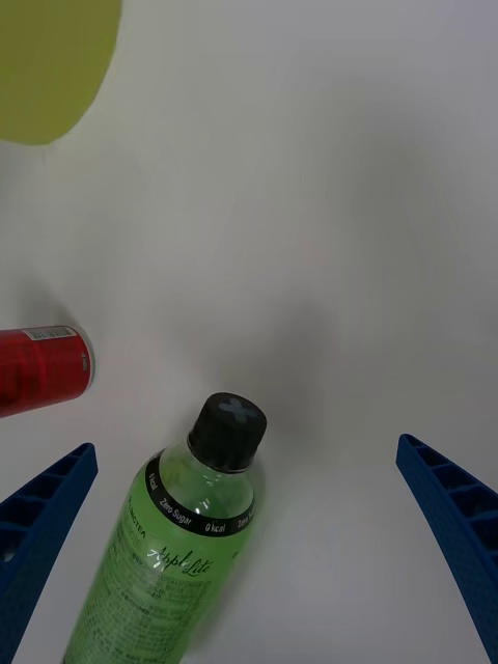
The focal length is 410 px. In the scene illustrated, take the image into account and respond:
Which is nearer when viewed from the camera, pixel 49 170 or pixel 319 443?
pixel 319 443

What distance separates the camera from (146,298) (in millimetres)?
248

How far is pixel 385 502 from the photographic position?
18.3 centimetres

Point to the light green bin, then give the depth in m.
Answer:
(51,62), 0.221 m

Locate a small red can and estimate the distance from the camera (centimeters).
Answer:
(43,368), 24.3 centimeters

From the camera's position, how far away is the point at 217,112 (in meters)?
0.213

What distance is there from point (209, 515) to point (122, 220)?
180mm

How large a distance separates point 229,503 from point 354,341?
9.2 cm

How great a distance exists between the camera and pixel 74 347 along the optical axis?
0.265 metres

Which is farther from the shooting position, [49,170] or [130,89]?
[49,170]

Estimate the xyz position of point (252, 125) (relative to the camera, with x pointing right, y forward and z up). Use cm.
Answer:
(0.3, 20.3, 10.5)

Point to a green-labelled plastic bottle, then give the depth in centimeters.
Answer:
(176, 540), 17.0 centimeters

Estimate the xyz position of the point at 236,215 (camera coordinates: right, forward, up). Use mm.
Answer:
(-6, 212, 61)

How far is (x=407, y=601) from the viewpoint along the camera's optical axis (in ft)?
0.595

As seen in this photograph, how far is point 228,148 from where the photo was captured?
0.693ft

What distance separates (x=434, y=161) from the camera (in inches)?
6.43

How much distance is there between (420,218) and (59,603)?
376 mm

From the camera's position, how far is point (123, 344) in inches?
10.27

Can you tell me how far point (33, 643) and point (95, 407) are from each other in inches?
9.29

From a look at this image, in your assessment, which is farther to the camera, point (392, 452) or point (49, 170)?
point (49, 170)
